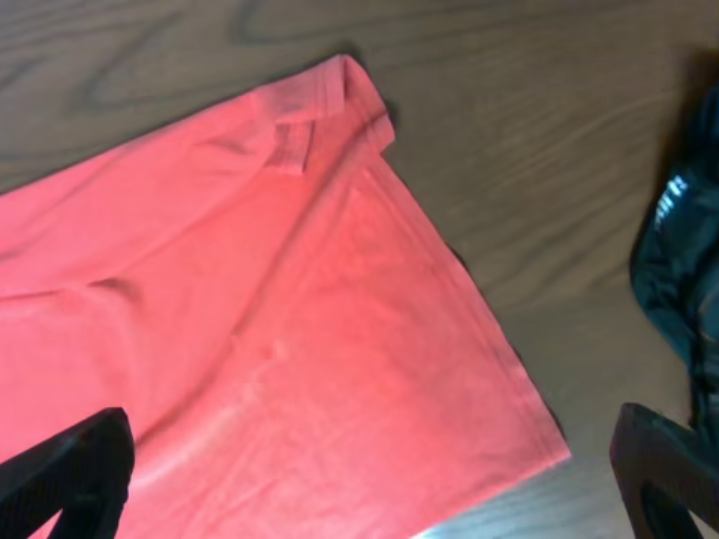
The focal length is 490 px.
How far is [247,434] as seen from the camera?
1.234 ft

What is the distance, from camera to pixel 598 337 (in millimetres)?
352

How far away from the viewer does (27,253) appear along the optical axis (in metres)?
0.385

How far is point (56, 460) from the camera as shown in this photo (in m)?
0.076

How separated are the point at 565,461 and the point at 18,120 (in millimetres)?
494

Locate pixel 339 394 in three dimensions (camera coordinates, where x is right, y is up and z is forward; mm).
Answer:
(-15, -95, 369)

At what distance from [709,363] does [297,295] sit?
0.957ft

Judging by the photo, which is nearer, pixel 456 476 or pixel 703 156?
pixel 703 156

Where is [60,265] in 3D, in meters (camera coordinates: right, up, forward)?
(-0.234, 0.003, 0.383)

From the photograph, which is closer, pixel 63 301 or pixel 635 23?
pixel 635 23

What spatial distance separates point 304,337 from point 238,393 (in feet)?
0.221

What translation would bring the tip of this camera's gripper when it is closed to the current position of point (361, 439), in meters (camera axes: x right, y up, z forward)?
(0.000, -0.095, 0.274)

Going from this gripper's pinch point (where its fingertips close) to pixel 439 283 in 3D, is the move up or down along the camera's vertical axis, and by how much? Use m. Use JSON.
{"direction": "up", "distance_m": 0.024}

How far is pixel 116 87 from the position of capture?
1.224 feet

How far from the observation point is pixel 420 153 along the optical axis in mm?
357

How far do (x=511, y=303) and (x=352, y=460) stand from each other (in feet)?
0.554

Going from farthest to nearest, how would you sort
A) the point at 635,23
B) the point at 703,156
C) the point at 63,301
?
the point at 63,301
the point at 635,23
the point at 703,156

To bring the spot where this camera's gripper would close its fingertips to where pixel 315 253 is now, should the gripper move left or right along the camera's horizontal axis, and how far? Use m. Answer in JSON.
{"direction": "left", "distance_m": 0.035}

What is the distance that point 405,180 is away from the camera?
35.9 cm

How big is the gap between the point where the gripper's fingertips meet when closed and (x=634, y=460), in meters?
0.048

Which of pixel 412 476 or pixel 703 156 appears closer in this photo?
pixel 703 156

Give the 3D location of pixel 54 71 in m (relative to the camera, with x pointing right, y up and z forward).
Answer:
(-0.236, 0.154, 0.376)

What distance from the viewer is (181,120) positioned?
0.369m

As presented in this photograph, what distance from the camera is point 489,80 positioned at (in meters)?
0.351

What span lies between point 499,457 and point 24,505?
1.137 ft

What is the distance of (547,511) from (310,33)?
1.307 ft

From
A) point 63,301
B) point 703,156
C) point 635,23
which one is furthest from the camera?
point 63,301
